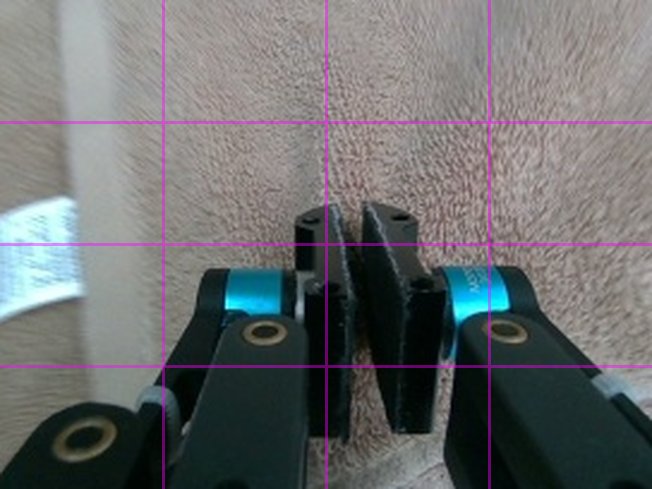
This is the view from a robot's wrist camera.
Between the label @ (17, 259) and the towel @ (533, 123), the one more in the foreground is the label.
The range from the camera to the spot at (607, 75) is 0.176 m.
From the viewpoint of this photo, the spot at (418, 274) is 0.085 m away.
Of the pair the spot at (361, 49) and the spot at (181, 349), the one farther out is the spot at (361, 49).
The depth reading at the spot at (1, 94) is 0.171 m.
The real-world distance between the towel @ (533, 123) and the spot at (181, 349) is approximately 0.137 m.
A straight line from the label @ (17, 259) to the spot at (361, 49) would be 0.130 m long.
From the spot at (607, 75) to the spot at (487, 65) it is 0.039 m.
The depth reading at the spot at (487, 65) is 0.177 m.
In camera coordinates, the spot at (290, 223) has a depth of 0.156 m.
